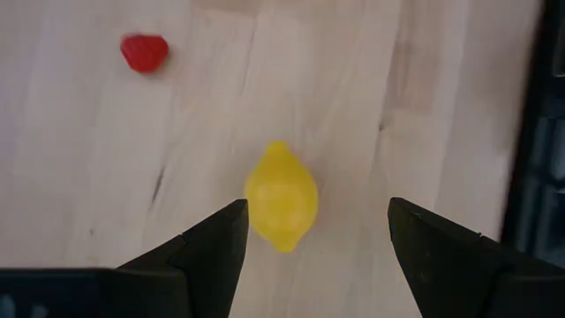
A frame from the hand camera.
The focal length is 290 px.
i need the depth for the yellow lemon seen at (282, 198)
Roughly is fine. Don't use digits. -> One hundred forty-nine millimetres
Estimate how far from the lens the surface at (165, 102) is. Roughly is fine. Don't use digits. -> One hundred eighty-six millimetres
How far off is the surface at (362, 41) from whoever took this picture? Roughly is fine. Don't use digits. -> One hundred ninety-one millimetres
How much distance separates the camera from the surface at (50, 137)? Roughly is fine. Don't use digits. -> One hundred eighty-four millimetres
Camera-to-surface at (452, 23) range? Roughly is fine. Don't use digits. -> One hundred ninety-three millimetres
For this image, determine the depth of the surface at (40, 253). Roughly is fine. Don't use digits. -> One hundred eighty-four millimetres
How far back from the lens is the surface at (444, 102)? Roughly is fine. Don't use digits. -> One hundred ninety-two millimetres
